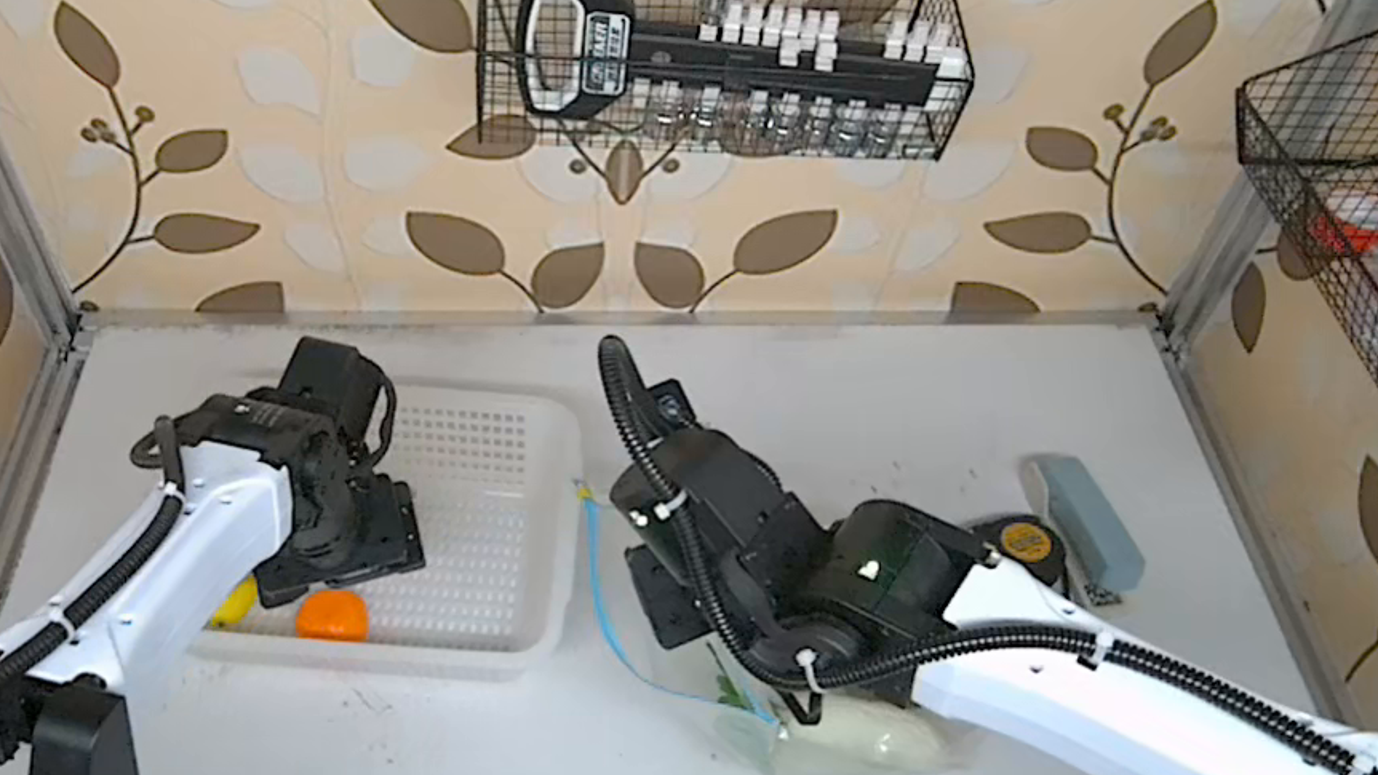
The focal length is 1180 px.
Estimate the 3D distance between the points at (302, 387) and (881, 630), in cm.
38.4
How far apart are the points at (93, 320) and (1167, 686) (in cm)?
111.8
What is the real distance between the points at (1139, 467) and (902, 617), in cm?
72.5
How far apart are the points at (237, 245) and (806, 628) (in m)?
0.850
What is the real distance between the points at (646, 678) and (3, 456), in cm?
73.9
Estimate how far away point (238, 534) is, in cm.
58.9
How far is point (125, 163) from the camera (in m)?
1.120
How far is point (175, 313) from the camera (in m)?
1.258
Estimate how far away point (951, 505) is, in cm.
108.6
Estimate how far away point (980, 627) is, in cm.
49.9
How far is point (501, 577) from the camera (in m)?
1.034
